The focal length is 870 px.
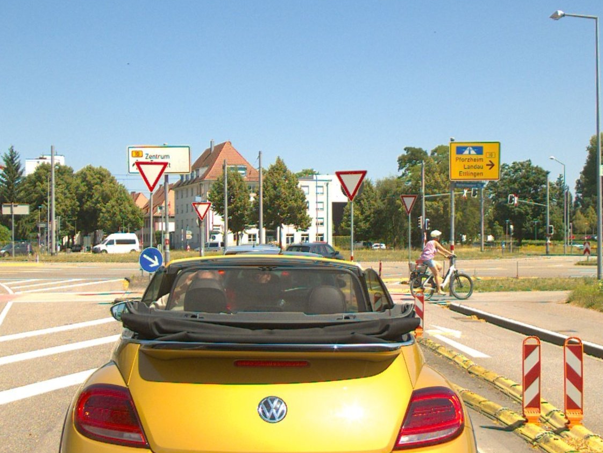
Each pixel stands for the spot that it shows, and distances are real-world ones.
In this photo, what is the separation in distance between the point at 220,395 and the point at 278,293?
52.0 inches

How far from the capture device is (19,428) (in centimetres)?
715

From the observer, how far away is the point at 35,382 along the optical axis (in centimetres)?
965

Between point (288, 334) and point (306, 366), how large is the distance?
19 cm

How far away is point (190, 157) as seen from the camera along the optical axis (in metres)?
25.5

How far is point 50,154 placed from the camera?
229 feet

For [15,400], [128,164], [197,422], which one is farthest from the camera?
[128,164]

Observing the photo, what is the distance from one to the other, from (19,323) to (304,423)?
14946mm

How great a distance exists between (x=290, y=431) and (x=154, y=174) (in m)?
18.4

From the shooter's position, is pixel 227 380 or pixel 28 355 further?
pixel 28 355

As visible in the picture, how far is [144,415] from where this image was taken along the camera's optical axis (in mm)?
3407

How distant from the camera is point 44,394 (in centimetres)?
877

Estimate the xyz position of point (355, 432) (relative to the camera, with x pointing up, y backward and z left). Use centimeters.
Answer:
(-73, -324, -20)

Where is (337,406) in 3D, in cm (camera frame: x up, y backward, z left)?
(-66, -332, -13)

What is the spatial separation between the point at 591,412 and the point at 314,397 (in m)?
5.60

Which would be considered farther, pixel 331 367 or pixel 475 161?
pixel 475 161

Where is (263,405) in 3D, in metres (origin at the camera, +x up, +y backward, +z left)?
(-0.64, -3.28, 0.14)

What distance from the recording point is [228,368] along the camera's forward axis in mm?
3425

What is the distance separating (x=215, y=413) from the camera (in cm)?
328

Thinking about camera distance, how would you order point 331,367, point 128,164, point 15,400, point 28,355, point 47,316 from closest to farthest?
point 331,367, point 15,400, point 28,355, point 47,316, point 128,164

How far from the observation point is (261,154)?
76.5 meters

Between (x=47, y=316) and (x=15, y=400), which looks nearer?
(x=15, y=400)

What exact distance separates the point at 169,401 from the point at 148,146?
22469 millimetres
